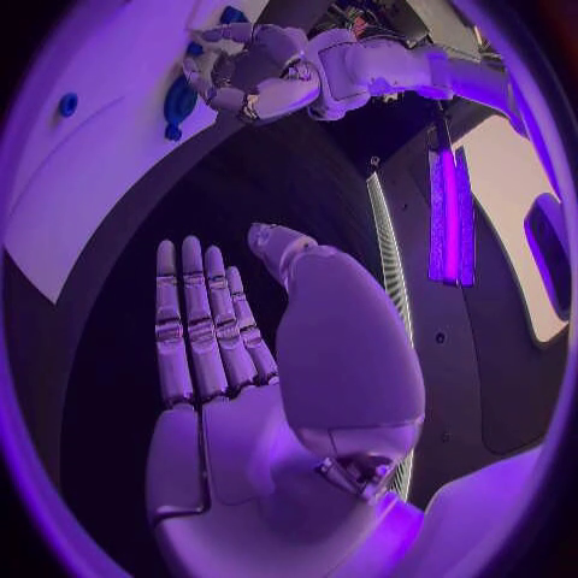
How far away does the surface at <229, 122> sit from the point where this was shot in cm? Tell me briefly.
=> The surface at <229, 122> sits about 35.7 centimetres away.
